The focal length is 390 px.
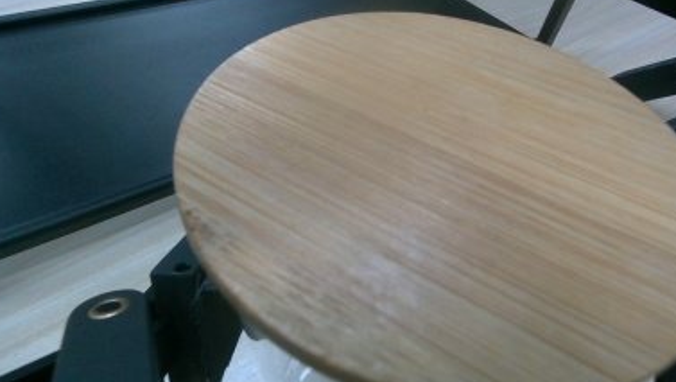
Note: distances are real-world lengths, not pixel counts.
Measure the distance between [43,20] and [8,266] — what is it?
0.655ft

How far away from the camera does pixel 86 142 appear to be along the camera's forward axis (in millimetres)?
215

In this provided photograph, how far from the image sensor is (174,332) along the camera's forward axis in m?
0.076

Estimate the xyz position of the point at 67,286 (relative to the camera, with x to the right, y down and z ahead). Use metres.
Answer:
(-0.116, 0.041, 0.169)

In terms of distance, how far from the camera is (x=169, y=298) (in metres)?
0.075

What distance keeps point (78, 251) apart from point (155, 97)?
0.105 m

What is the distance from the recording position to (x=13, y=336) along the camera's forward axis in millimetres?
155

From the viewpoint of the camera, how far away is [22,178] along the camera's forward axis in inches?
7.73

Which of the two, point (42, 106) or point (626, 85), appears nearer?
point (42, 106)

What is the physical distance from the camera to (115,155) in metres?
0.210

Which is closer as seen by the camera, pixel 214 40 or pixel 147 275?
pixel 147 275

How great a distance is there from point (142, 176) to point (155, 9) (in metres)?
0.177

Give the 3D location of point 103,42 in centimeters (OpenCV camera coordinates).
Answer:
(-16.3, -10.3, 27.6)

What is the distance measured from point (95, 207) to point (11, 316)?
52 mm

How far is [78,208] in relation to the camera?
0.180 metres

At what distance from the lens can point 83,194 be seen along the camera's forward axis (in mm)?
193

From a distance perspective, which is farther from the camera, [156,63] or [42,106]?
[156,63]
